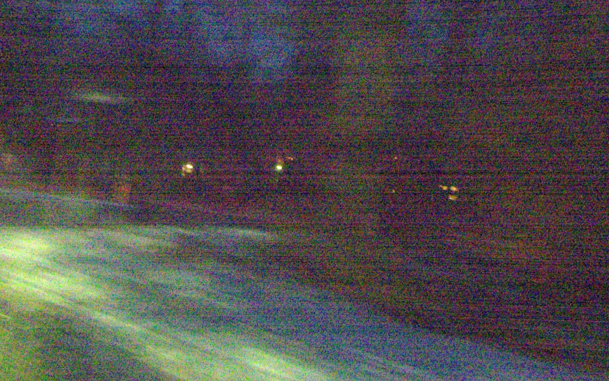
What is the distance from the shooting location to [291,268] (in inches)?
265

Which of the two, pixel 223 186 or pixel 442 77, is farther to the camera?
pixel 223 186

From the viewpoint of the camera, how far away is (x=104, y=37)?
23.4ft

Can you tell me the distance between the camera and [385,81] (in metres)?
6.51

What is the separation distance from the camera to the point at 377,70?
6495mm

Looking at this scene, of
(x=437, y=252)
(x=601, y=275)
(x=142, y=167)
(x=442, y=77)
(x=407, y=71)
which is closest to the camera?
(x=407, y=71)

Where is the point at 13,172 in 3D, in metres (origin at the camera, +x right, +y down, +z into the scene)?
(-14.79, -0.87, 24.57)

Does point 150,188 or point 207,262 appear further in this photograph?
point 150,188

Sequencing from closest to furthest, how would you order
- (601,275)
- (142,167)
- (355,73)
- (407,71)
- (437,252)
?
(407,71), (355,73), (601,275), (437,252), (142,167)

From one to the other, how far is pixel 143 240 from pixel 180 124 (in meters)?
24.5

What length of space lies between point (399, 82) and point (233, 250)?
11.7 ft

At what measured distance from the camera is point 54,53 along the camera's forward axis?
97.9ft

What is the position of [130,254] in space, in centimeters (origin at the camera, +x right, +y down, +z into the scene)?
(-238, 84, 673)

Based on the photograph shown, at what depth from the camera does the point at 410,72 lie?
572cm

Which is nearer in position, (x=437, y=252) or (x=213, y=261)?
(x=213, y=261)

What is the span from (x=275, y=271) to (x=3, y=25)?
30.7 metres

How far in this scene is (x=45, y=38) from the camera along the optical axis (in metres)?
28.0

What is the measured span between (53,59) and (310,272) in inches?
1371

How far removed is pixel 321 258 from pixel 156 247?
2.47m

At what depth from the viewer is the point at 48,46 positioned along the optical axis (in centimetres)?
2957

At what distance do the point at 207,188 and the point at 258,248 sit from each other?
855 inches

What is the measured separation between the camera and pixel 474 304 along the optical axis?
6657mm

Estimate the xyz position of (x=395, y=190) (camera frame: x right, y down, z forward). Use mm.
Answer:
(4830, -14, 27728)
